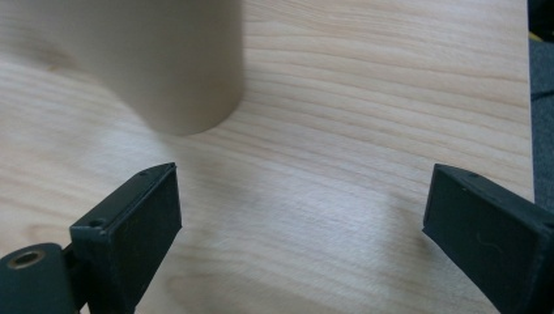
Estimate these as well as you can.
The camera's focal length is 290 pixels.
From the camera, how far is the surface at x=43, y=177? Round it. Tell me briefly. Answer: Relative to the camera, the surface at x=43, y=177 sits at a depth of 13 cm.
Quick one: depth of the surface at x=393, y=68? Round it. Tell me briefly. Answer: The z-distance from the camera to the surface at x=393, y=68 is 14 cm.
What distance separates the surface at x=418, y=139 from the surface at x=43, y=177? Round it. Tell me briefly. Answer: From the surface at x=418, y=139 to the surface at x=43, y=177 it is 17 cm.
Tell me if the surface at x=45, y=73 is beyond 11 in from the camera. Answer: No.
